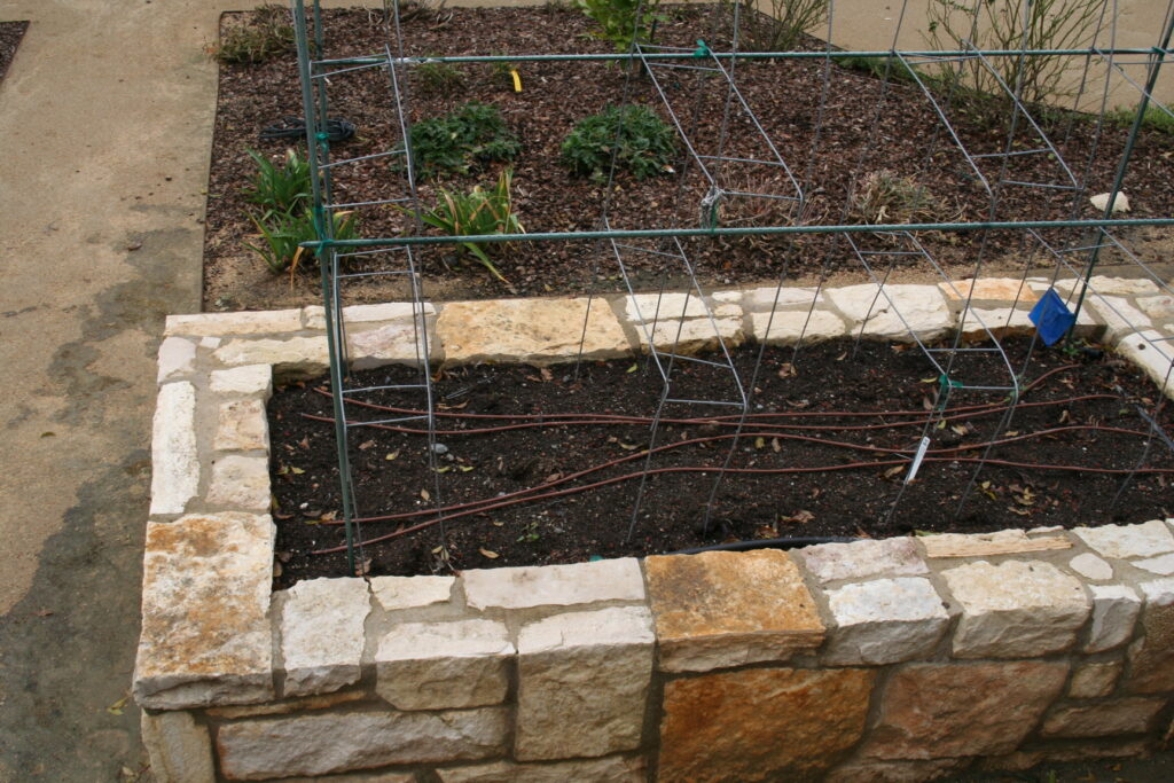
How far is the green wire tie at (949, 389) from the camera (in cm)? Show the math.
Edge pixels: (960, 381), (938, 407)
Actual size ≈ 10.3 cm
Size in pixels = √((960 − 938)² + (407 − 381)²) = 34 px
Focal length ≈ 1100 px
Depth = focal length × actual size ÷ size in pixels = 1100 × 10.3 ÷ 34 = 333.2 cm
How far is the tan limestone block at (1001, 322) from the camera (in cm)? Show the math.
Edge pixels: (960, 325), (1033, 325)
Actual size ≈ 26.5 cm
Size in pixels = 1033 − 960 = 73 px
Depth = focal length × actual size ÷ size in pixels = 1100 × 26.5 ÷ 73 = 399.3 cm
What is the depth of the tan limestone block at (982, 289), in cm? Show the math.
Edge pixels: (941, 289), (1037, 293)
Actual size ≈ 36.1 cm
Size in pixels = √((1037 − 941)² + (293 − 289)²) = 96 px
Depth = focal length × actual size ÷ size in pixels = 1100 × 36.1 ÷ 96 = 413.6 cm
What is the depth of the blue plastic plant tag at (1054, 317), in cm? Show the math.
Edge pixels: (1037, 301), (1065, 335)
Actual size ≈ 15.5 cm
Size in pixels = √((1065 − 1037)² + (335 − 301)²) = 44 px
Depth = focal length × actual size ÷ size in pixels = 1100 × 15.5 ÷ 44 = 387.5 cm
